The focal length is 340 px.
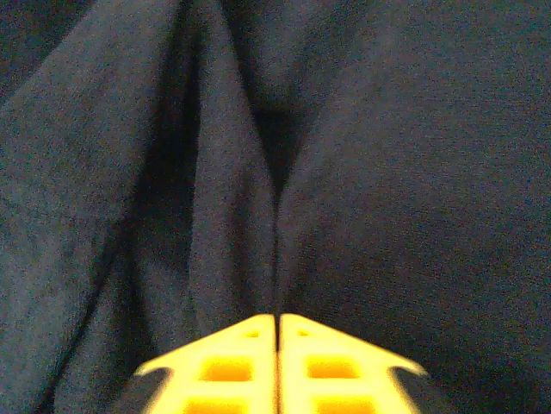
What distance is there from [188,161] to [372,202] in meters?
0.08

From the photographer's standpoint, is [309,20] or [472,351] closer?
[472,351]

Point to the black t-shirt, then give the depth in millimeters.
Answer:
[387,172], 126 millimeters

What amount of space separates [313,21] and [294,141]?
5.0cm

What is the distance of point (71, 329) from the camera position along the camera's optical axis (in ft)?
0.42

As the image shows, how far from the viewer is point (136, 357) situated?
13.8 centimetres

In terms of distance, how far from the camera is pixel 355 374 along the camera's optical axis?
0.07 meters

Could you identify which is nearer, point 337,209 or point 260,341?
point 260,341

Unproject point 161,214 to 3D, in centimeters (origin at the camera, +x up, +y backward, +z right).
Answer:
(-0.4, -14.4, -5.1)

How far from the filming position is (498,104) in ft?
0.39

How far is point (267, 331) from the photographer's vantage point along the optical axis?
79mm

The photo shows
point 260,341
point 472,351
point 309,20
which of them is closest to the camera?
point 260,341

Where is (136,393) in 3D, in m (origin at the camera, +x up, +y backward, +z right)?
(-0.032, -0.056, -0.024)

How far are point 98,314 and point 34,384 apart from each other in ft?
0.11

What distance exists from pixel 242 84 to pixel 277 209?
2.14 inches

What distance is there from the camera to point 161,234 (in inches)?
5.62

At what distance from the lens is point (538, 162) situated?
0.368ft

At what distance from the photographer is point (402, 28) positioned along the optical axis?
13.1 cm
